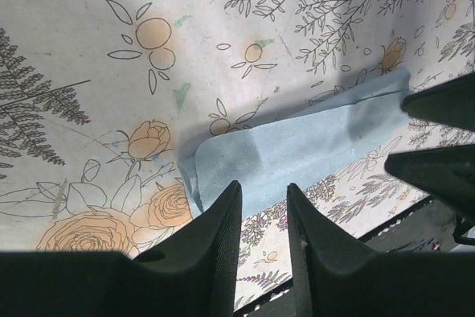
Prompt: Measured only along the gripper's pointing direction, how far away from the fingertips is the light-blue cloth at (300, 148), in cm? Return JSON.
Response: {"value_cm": 3.7}

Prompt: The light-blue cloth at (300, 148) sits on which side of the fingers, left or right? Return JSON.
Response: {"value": "right"}

